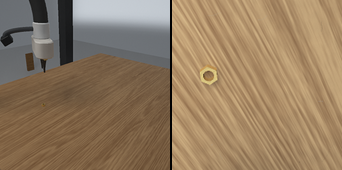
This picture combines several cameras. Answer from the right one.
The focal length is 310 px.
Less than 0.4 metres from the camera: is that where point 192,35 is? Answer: Yep
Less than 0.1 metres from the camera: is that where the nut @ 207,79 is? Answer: Nope
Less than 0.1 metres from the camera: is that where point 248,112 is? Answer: Nope
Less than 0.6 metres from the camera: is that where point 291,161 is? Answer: Yep
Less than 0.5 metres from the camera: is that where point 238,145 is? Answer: Yep
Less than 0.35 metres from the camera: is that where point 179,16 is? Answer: Yep
